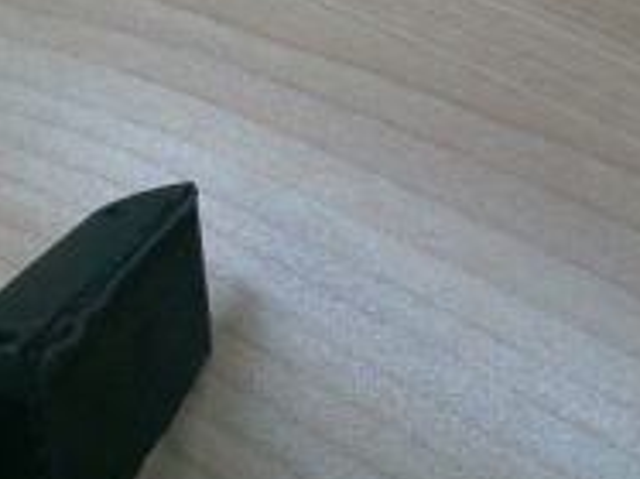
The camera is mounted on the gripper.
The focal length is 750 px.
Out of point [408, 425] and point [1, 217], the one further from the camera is point [1, 217].
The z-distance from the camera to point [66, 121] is 5.1 in.
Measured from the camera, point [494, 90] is 4.7 in away.
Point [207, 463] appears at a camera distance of 4.2 in.
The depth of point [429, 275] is 4.3 in.
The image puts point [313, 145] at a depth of 4.7 in.
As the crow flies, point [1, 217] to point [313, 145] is 1.9 in.
